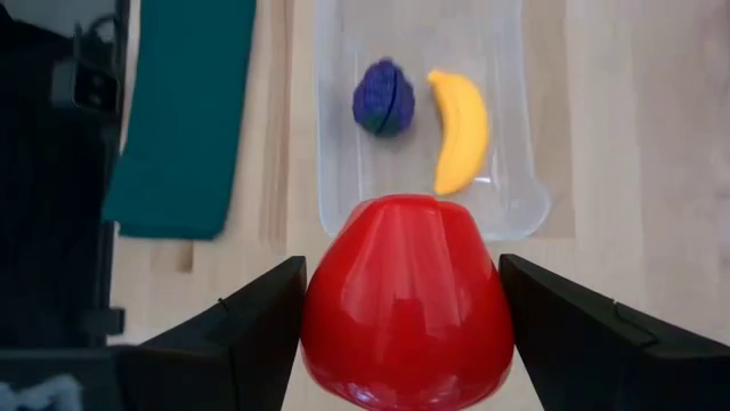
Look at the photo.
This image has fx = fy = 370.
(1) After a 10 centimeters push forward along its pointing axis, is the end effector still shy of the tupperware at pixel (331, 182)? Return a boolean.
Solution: true
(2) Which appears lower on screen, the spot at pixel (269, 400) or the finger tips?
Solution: the spot at pixel (269, 400)
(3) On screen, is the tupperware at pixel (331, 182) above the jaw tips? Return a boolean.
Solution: true
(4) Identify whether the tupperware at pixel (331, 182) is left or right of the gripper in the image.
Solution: left
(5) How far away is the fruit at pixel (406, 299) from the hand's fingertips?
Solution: 32 millimeters
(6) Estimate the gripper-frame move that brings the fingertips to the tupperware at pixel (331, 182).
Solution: left 42 millimeters, down 37 millimeters and forward 213 millimeters
